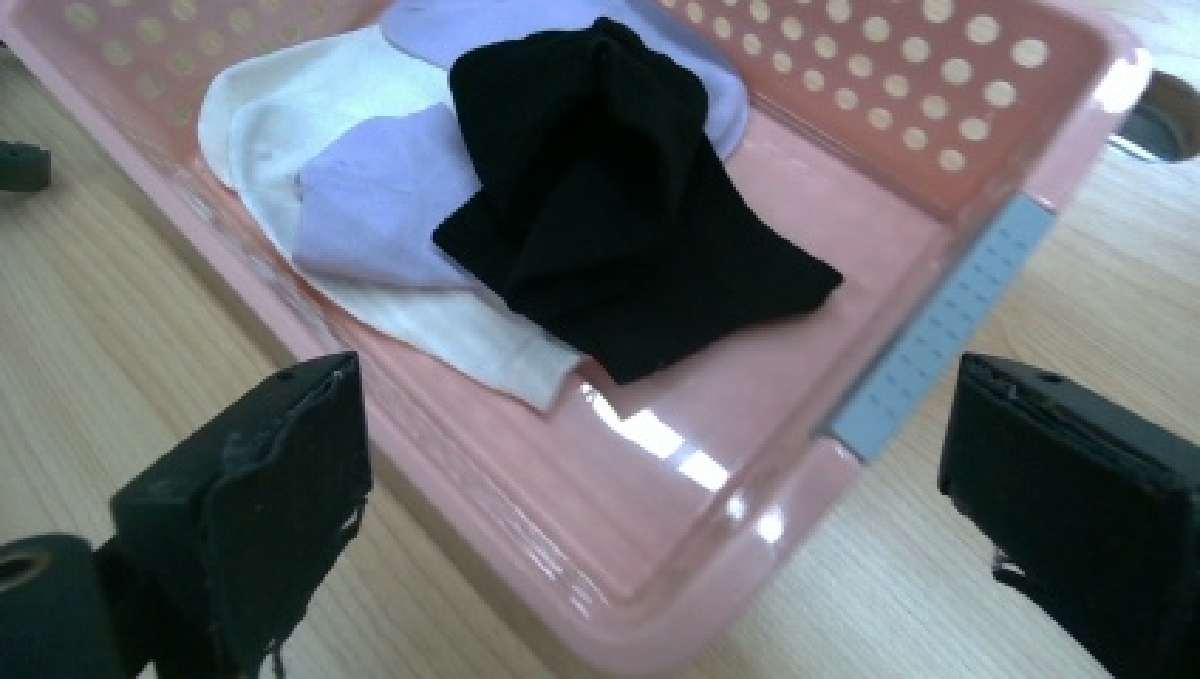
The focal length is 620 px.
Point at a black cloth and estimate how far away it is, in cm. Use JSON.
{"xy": [624, 247], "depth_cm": 19.8}
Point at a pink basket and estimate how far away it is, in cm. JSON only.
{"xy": [635, 502], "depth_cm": 20.5}
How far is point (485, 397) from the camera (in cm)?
22.2
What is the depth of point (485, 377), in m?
0.221
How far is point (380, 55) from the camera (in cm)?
28.6
